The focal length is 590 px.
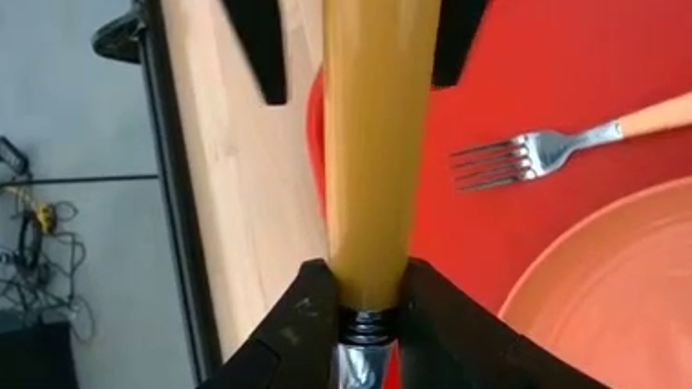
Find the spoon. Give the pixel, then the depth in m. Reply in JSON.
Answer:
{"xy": [377, 72], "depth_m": 0.073}

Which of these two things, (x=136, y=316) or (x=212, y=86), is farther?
(x=136, y=316)

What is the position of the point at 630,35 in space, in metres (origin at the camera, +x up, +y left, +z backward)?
(0.077, -0.138, -0.291)

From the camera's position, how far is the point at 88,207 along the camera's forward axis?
2.286 m

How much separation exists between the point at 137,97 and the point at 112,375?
103.3 centimetres

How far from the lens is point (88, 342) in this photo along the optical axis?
2.280 m

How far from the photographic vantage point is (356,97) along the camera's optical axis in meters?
0.075

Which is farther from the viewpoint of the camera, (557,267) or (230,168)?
(230,168)

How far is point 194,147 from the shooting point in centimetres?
50.2

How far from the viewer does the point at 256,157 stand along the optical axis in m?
0.456

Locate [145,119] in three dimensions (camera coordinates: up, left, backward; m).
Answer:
(0.264, 0.709, -2.053)

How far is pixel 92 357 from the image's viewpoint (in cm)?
227.0

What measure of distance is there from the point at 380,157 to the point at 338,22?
0.75 inches

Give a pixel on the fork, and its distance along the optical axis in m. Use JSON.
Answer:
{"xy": [592, 134], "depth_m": 0.294}

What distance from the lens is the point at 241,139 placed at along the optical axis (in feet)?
1.530

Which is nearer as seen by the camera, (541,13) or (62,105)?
(541,13)

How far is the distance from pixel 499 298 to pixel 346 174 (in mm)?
268

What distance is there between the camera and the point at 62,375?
2278 mm

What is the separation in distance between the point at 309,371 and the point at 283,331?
0.42 inches
